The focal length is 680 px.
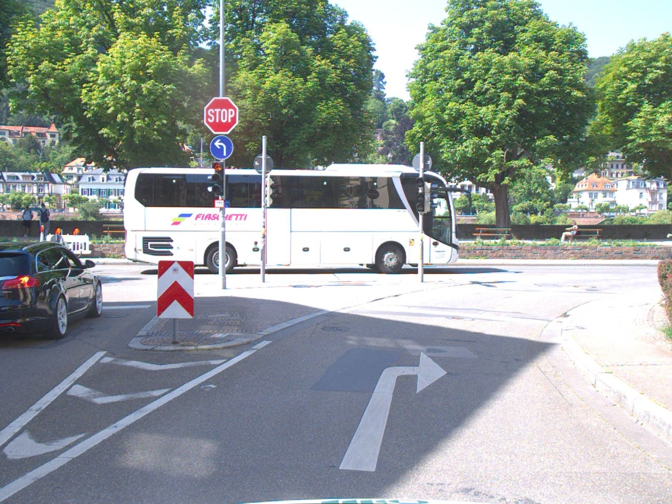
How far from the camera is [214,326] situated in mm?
11167

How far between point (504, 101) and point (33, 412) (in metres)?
35.3

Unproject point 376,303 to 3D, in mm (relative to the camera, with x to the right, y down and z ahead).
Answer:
(950, 1126, 15751)

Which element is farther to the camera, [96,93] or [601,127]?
[601,127]

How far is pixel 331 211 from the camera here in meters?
24.2

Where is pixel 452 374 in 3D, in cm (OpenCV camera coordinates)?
(138, 139, 805)

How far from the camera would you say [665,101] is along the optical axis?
40.5 m

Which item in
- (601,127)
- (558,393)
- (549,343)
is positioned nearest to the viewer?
(558,393)

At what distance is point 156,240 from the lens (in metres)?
23.3

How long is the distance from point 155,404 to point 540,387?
4028 millimetres

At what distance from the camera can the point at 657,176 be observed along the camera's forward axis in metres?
49.2

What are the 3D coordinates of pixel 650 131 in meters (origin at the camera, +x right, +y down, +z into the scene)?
(18.33, -6.68, 39.36)

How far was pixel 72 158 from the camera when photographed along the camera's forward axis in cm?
3770

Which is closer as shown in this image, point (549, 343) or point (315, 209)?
point (549, 343)

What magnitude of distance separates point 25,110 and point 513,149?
1092 inches

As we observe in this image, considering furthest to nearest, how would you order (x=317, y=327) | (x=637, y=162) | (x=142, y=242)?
(x=637, y=162) > (x=142, y=242) > (x=317, y=327)

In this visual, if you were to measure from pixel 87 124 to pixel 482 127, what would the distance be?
22.2 metres

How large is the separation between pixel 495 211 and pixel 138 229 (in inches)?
1006

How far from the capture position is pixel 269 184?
20.1 meters

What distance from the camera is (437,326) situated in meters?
12.3

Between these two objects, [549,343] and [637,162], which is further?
[637,162]

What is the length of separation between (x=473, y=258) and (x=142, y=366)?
27547mm

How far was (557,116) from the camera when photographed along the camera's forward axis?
43.1 meters
